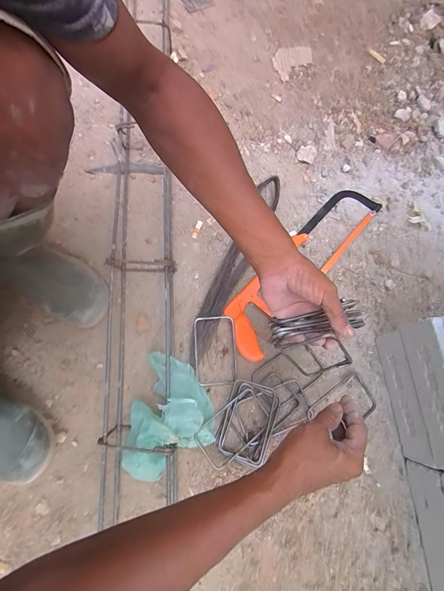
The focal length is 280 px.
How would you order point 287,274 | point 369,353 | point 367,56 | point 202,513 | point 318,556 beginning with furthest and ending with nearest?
point 367,56, point 369,353, point 318,556, point 287,274, point 202,513

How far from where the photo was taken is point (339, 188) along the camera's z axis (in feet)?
1.977

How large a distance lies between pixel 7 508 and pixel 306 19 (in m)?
1.236

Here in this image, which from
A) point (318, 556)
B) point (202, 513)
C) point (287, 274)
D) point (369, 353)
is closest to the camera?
point (202, 513)

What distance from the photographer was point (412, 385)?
418 mm

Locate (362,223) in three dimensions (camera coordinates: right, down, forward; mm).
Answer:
(291, -148, 578)

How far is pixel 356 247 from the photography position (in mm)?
567

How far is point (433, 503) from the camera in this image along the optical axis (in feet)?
1.279

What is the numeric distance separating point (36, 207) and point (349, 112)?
2.224 ft

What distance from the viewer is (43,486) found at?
440mm

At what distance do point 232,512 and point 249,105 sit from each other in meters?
0.772

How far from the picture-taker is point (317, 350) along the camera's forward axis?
0.495 m

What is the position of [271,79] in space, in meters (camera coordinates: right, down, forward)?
(0.117, -0.517, 0.668)

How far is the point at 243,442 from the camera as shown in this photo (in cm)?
45.5

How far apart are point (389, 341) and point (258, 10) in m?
0.920

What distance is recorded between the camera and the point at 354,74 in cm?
68.4

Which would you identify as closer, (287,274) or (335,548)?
(287,274)

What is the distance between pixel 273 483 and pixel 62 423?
1.229 feet

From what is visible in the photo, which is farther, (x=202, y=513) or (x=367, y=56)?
(x=367, y=56)

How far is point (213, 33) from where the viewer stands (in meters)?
0.721

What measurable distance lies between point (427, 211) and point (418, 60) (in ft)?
1.330

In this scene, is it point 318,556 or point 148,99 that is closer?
point 148,99

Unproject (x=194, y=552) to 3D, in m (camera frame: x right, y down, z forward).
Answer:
(-0.023, 0.210, 0.228)
